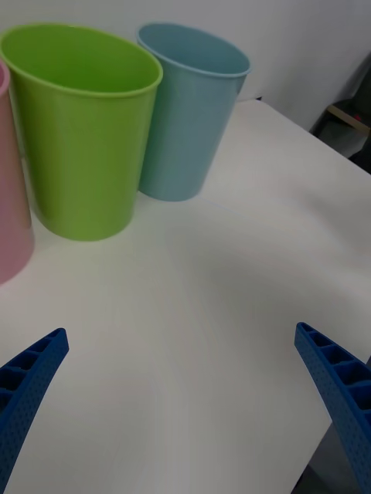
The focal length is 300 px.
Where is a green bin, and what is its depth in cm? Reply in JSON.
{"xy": [85, 116], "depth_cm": 28.9}
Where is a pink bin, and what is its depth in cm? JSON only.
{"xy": [17, 241], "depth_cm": 35.5}
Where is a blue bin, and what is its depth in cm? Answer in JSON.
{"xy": [200, 85], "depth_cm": 37.4}
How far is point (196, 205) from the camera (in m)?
0.543
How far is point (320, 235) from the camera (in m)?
0.565
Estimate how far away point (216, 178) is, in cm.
60.7
